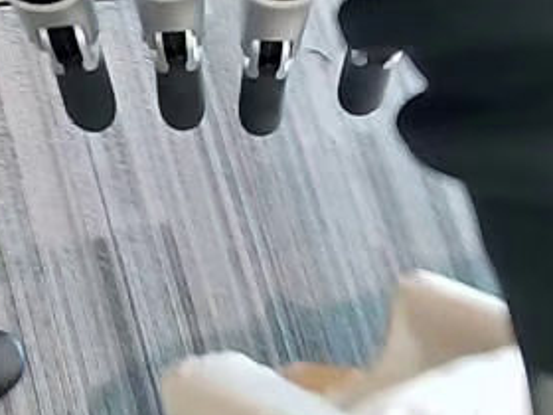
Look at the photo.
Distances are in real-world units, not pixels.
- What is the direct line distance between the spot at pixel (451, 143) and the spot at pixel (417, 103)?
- Around 0.008 m
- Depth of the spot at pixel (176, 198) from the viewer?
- Around 0.636 m
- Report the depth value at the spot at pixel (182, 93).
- Around 0.177 m
